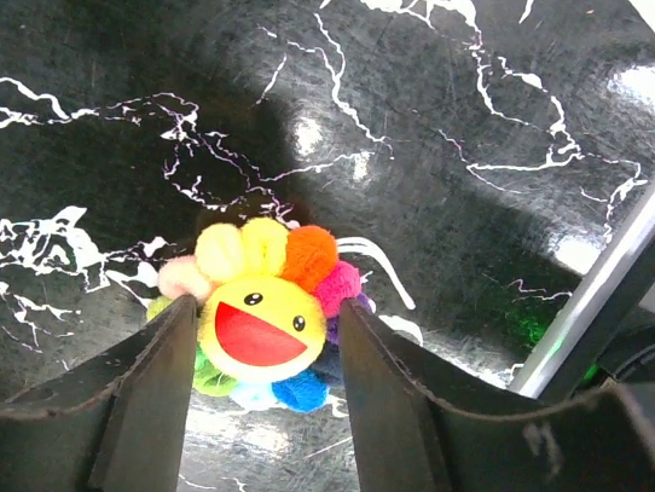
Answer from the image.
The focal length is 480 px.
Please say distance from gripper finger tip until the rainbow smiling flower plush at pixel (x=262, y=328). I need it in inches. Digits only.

0.7

